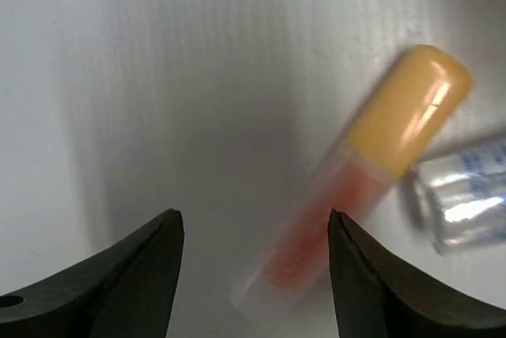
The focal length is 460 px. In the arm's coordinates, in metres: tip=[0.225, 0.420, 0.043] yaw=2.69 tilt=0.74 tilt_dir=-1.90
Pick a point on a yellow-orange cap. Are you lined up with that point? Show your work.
Yellow-orange cap: pixel (410, 108)
Spot straight below the gripper: (265, 205)
Error right in the picture: about 0.050 m
Error up in the picture: about 0.037 m
Picture right, in the arm's axes = (cos(yaw), sin(yaw)) = (cos(2.69), sin(2.69)) = (-0.900, 0.436)
Picture up, in the arm's axes = (-sin(yaw), cos(yaw)) = (-0.436, -0.900)
Move = error right * picture right + error up * picture up = 0.050 * (-0.900, 0.436) + 0.037 * (-0.436, -0.900) = (-0.061, -0.011) m
New position = tip + move = (0.225, 0.420) + (-0.061, -0.011) = (0.164, 0.409) m
Distance to move = sqrt((-0.061)^2 + (-0.011)^2) = 0.062 m
Lined up (within 0.02 m)? 0.062 >= 0.02, so no
